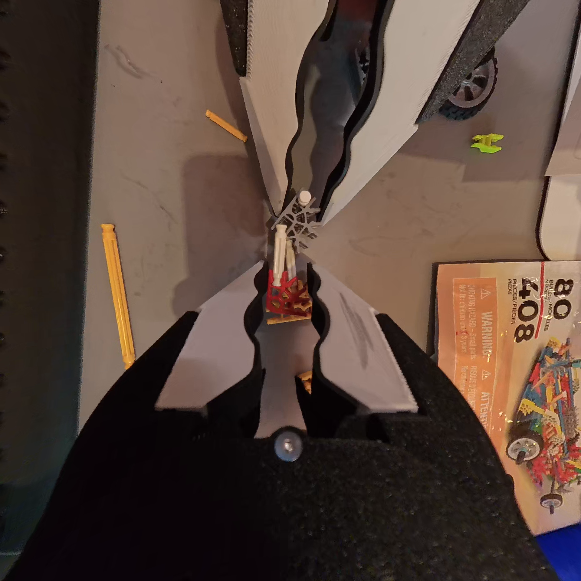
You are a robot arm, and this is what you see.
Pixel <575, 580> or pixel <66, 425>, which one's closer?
pixel <66, 425>

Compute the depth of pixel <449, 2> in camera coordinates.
7.1 cm

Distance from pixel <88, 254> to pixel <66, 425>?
10.4 cm

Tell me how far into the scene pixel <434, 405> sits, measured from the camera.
6.4 cm

